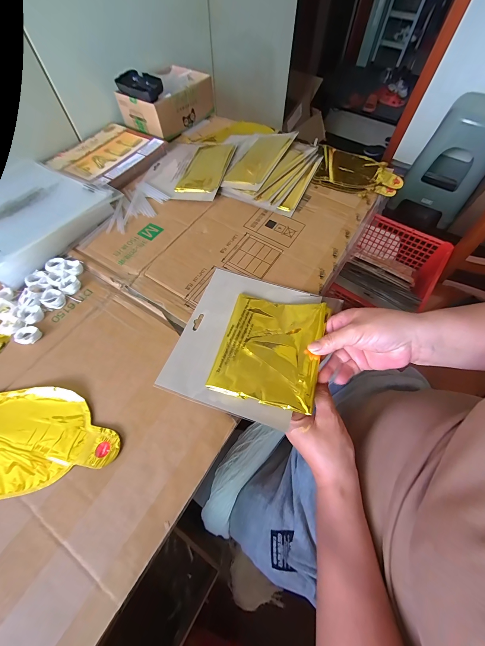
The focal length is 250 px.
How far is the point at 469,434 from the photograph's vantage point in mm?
190

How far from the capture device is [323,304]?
0.33 meters

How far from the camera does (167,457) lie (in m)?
0.27

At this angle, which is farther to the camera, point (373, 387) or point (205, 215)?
point (205, 215)

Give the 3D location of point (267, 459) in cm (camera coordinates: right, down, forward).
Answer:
(4.1, 22.4, 41.0)

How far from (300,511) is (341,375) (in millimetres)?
197

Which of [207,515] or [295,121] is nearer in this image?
[207,515]

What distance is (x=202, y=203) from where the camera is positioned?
451 mm

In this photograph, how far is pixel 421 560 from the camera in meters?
0.17

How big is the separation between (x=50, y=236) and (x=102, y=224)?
3.15 inches

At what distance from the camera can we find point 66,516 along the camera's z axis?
246mm

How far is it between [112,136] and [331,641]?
33.42 inches

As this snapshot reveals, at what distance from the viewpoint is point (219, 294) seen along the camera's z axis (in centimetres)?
37.0

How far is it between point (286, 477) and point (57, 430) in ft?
1.01

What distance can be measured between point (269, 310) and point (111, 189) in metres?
0.36

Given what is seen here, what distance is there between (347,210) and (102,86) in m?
0.89

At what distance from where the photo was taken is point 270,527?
1.119 ft

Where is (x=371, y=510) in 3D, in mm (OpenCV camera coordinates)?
(129, 188, 251)

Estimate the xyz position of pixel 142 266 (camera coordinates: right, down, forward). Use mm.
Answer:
(-155, -87, 391)

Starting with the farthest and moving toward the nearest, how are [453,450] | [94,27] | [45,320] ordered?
1. [94,27]
2. [45,320]
3. [453,450]

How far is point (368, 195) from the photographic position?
485 mm

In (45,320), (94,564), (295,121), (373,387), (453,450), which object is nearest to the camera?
(453,450)

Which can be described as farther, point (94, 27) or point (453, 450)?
point (94, 27)
